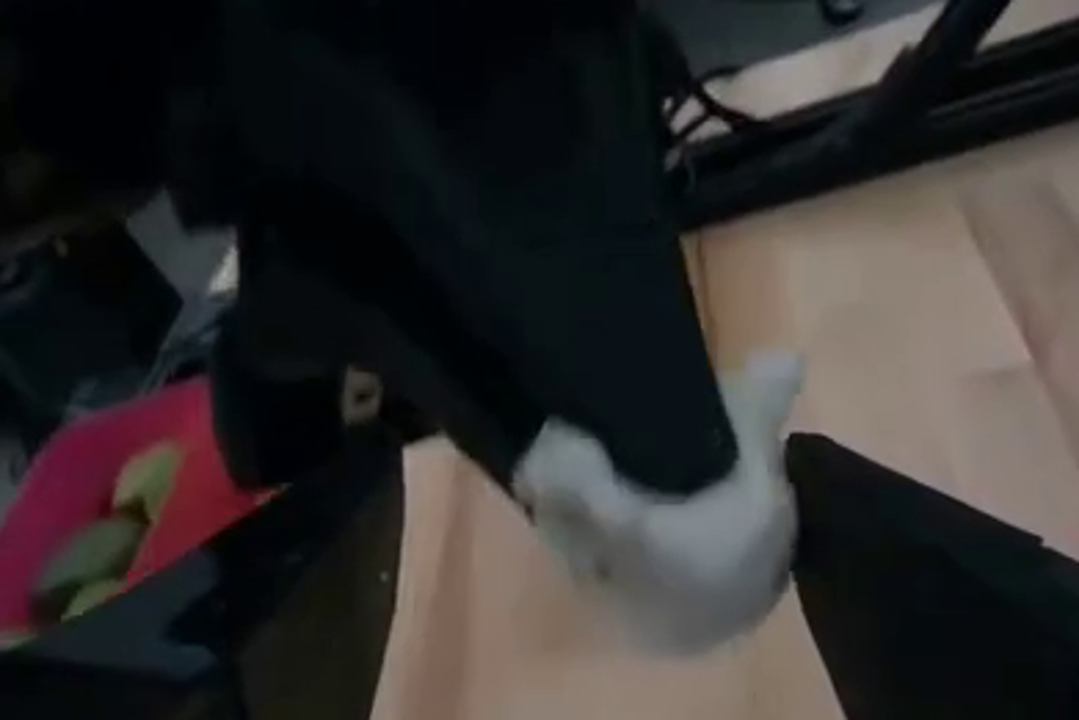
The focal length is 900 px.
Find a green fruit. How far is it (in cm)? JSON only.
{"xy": [147, 473], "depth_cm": 52.6}
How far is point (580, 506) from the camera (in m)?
0.101
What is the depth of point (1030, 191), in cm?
45.3
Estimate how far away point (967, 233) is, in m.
0.451
